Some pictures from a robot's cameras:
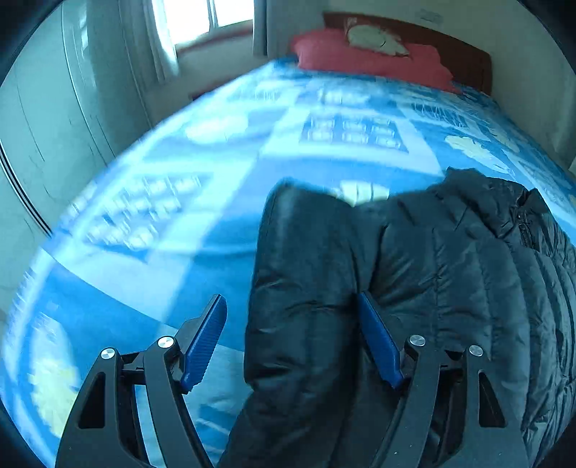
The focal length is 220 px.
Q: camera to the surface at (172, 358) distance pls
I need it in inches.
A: 2.5 inches
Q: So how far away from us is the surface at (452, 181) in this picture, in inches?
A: 6.6 inches
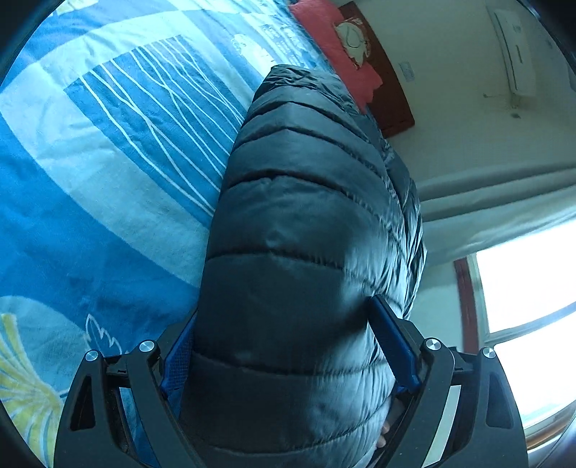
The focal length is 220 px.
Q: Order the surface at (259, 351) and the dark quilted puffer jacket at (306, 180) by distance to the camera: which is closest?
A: the surface at (259, 351)
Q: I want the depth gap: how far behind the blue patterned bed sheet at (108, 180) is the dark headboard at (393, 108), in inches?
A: 49.4 inches
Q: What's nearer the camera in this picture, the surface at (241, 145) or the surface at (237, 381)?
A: the surface at (237, 381)
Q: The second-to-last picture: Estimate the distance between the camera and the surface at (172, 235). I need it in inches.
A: 6.8 inches
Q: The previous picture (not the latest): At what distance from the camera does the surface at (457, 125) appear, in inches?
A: 13.2 inches
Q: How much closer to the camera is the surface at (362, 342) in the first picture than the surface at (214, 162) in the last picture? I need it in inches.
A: 2.0 inches
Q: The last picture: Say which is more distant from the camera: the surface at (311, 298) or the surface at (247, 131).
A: the surface at (247, 131)
